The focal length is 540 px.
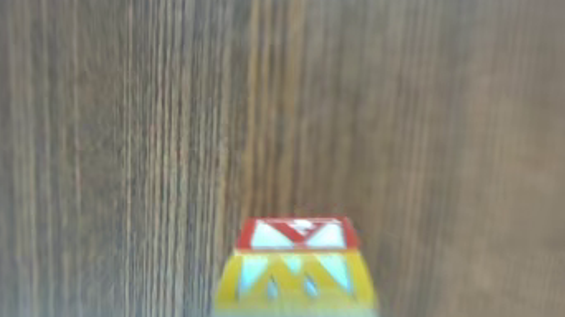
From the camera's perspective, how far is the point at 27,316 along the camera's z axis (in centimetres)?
16.4

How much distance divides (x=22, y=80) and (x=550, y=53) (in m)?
0.145

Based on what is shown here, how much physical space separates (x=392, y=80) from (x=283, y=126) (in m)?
0.032

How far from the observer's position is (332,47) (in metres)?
0.146

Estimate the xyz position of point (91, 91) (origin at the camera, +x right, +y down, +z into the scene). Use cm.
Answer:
(-5.3, -1.8, 15.0)

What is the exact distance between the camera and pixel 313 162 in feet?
0.497

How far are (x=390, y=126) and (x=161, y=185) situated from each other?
0.067 m

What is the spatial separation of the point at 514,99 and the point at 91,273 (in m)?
0.132

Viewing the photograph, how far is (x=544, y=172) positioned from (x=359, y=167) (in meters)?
0.052

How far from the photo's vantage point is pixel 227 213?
0.509ft

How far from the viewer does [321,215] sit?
0.154 meters

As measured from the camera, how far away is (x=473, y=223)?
0.500 ft

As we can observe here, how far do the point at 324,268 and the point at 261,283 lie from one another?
1.4 cm

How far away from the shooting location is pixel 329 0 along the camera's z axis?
144 millimetres

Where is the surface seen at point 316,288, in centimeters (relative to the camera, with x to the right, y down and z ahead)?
(0.7, 2.5, 10.2)

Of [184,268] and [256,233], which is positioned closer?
[256,233]

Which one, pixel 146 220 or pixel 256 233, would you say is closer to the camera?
pixel 256 233

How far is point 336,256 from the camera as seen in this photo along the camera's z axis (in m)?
0.116

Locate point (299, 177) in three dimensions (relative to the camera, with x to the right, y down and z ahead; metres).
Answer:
(0.005, 0.006, 0.152)

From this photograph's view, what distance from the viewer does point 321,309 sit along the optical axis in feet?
0.306
